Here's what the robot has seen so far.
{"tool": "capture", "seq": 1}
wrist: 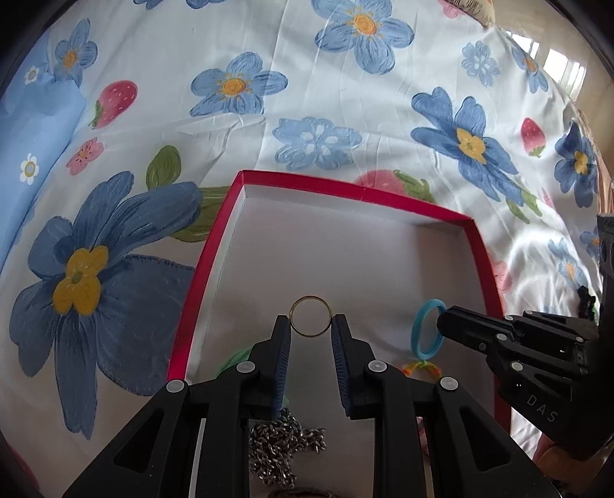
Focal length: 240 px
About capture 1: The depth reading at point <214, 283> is 143 millimeters.
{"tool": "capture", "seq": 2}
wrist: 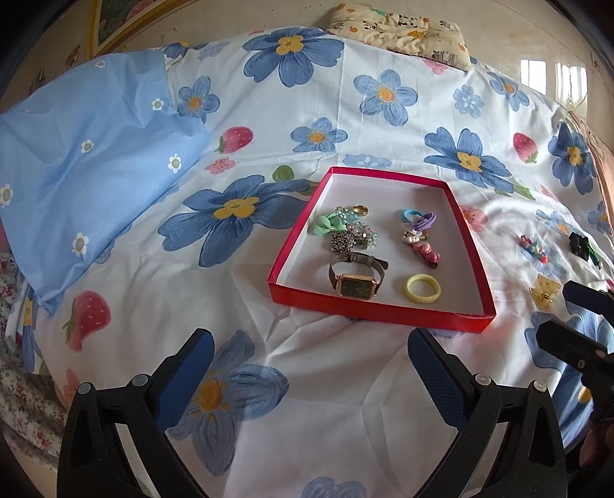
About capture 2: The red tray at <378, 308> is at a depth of 196 millimeters.
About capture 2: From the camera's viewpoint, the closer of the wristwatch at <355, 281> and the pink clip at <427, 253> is the wristwatch.
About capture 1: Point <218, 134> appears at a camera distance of 247 millimeters.
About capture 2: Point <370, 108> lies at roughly 521 millimeters from the camera.
